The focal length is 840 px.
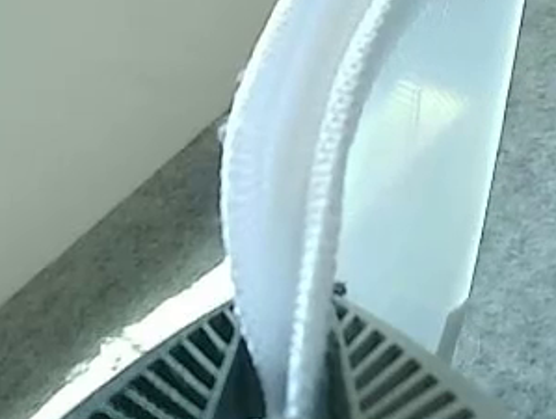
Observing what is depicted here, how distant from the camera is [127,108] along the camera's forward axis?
1.702 feet

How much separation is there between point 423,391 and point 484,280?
9.96 inches

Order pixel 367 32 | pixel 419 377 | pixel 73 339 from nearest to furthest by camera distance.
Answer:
pixel 419 377
pixel 367 32
pixel 73 339

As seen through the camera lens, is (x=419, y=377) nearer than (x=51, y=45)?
Yes

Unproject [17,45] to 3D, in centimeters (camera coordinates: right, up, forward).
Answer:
(-14.6, 9.2, 47.3)

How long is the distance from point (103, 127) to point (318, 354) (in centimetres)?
41.6

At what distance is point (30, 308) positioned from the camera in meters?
0.496

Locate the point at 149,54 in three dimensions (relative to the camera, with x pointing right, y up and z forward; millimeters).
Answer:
(-79, 95, 515)

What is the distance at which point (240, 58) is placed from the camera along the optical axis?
0.546 m

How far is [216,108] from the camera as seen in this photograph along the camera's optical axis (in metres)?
0.549

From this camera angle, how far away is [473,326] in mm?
333

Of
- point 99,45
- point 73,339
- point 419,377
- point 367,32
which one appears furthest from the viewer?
point 99,45

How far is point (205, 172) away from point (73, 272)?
0.323ft

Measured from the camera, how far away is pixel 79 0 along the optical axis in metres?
0.483

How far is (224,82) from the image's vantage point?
546 mm

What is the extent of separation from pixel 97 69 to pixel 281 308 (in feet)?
1.332

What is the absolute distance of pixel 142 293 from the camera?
1.496ft

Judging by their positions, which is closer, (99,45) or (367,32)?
(367,32)

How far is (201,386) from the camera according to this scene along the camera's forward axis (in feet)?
0.359

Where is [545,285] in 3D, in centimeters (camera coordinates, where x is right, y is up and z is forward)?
(10.6, -3.0, 33.1)

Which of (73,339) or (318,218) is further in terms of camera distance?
(73,339)

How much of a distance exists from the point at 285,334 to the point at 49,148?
1.333ft

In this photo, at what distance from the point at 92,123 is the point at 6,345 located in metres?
0.137
